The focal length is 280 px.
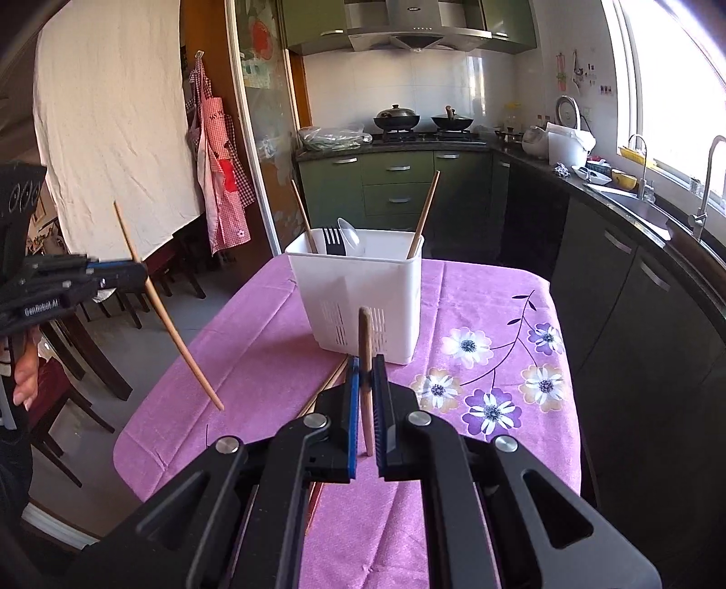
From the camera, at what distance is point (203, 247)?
208.6 centimetres

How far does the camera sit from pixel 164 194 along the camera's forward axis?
0.920 metres

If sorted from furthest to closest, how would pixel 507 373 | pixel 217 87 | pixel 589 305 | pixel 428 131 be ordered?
pixel 428 131, pixel 217 87, pixel 589 305, pixel 507 373

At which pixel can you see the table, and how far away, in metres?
[499,281], 0.469 metres

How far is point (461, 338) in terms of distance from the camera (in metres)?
0.376

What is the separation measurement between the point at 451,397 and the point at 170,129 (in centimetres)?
142.8

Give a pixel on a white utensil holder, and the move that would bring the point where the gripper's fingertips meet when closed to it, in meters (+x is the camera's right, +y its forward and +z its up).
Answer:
[363, 295], offset (0.002, 0.165, 0.041)

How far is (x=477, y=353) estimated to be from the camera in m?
0.350

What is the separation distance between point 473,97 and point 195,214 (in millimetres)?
2166

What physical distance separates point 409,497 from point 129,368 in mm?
1977

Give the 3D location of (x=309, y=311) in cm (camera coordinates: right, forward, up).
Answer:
(-6.4, 34.6, -1.5)

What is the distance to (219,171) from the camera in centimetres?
108.4

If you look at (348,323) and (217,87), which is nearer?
(348,323)

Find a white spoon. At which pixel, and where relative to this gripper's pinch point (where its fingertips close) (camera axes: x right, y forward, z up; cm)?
(352, 236), offset (-1.0, 17.5, 10.6)

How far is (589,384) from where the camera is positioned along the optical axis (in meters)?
0.717

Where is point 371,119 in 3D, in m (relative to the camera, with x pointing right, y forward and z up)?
(0.088, 1.872, 1.416)

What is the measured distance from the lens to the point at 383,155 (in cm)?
160.1

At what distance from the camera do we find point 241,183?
118.6cm

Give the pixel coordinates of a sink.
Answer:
(635, 200)

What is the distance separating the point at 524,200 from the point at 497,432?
1.339 metres

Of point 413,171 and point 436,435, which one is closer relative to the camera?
point 436,435
